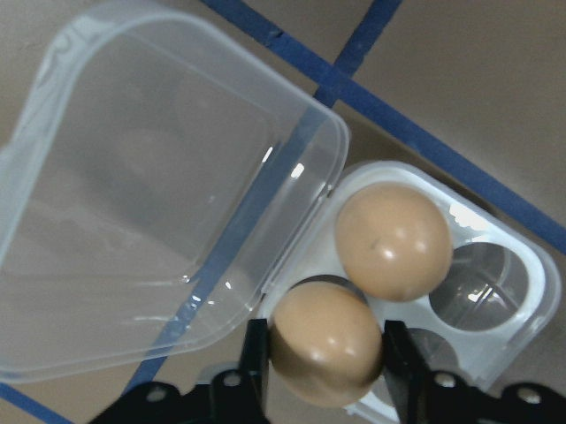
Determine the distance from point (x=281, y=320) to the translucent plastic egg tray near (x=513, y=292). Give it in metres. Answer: Approx. 0.105 m.
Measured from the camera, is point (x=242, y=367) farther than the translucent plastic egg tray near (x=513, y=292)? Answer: No.
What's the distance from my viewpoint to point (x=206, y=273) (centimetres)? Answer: Approx. 20.2 cm.
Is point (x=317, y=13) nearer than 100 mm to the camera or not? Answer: No.
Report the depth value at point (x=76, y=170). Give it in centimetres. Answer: Approx. 17.5 cm.
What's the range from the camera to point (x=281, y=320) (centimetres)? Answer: Approx. 15.1 cm.
